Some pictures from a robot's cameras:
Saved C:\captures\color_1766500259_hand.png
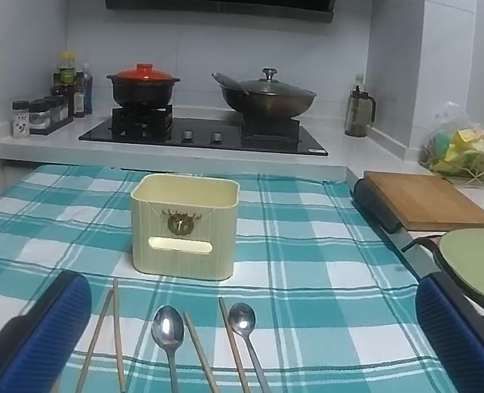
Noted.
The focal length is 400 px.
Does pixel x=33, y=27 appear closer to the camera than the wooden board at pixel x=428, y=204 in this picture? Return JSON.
{"answer": false}
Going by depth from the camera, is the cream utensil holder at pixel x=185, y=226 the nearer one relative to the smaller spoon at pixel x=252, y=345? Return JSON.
{"answer": false}
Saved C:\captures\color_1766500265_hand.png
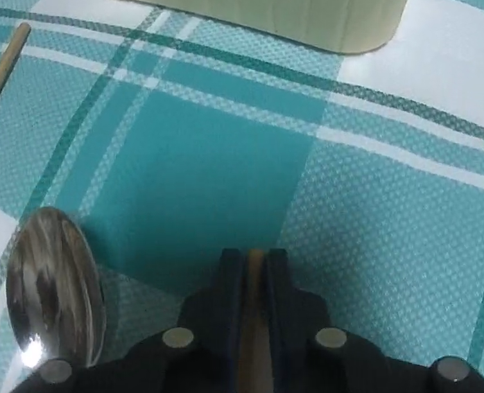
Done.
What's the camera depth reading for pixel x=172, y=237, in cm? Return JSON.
{"answer_cm": 13.1}
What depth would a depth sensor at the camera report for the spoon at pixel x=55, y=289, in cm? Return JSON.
{"answer_cm": 10.5}
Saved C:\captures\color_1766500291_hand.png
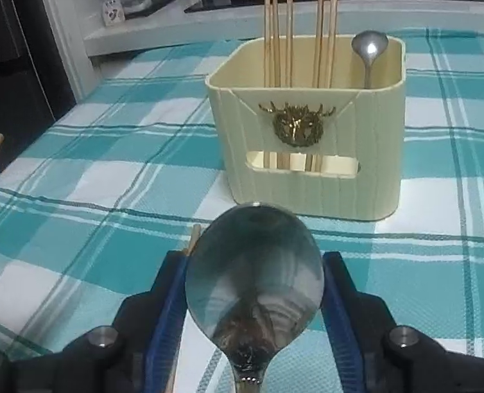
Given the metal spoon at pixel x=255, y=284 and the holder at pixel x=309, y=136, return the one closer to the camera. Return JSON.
{"answer": "metal spoon"}
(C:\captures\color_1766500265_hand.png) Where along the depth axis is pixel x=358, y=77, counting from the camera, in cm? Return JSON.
{"answer_cm": 15.0}
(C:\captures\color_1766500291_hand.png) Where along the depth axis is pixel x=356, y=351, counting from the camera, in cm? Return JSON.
{"answer_cm": 8.1}
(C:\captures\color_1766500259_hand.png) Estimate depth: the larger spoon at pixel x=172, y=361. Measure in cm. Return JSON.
{"answer_cm": 42.5}
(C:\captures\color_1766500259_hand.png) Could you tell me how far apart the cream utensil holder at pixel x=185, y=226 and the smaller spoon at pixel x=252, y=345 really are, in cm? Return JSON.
{"answer_cm": 19.5}
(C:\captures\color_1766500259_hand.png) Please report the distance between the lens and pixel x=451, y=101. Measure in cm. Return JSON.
{"answer_cm": 107.8}
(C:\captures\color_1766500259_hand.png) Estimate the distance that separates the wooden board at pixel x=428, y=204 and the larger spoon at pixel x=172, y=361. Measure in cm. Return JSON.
{"answer_cm": 58.7}
